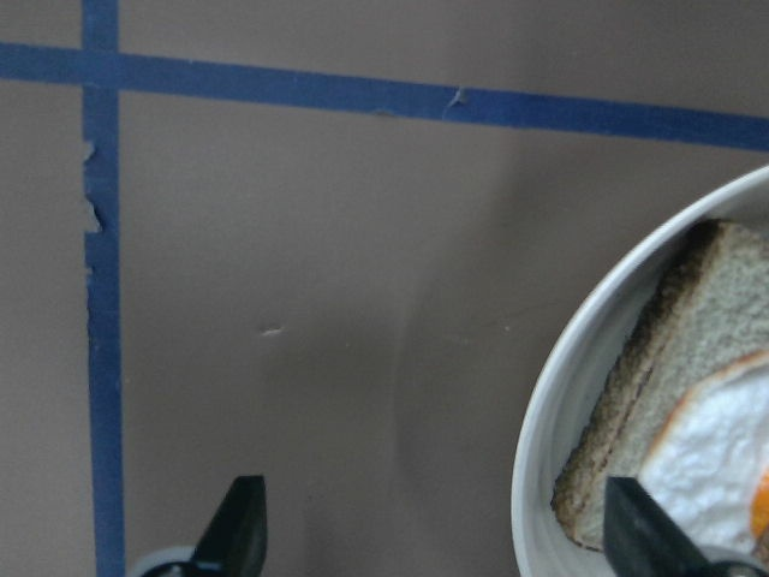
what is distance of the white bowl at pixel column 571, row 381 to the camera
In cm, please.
17.4 centimetres.

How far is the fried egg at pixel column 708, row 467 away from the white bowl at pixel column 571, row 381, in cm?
4.5 centimetres.

